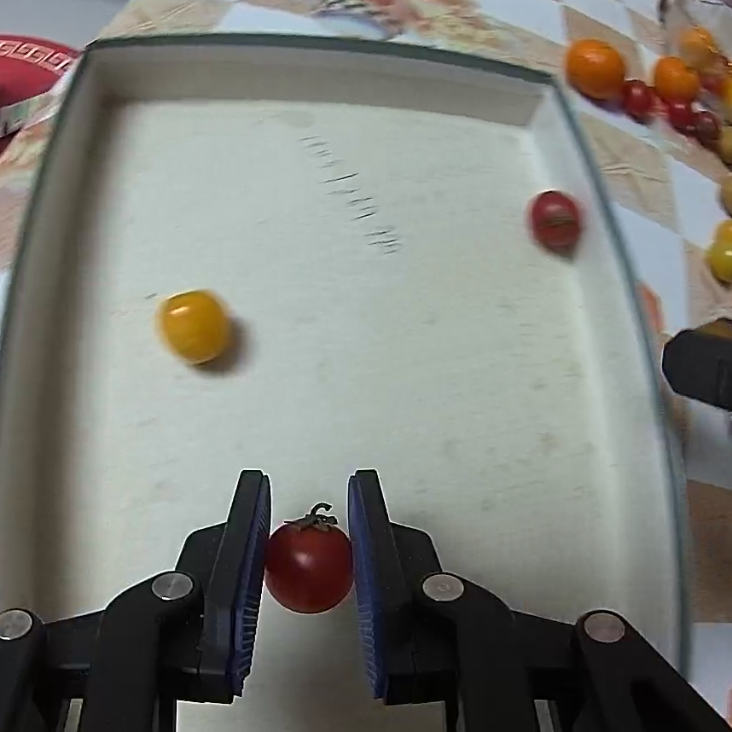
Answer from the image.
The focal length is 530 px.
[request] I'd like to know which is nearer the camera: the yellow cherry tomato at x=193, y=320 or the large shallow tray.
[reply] the yellow cherry tomato
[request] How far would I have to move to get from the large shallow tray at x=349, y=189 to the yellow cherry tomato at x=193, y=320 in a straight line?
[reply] approx. 87mm
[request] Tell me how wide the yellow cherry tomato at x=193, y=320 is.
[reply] approx. 20mm
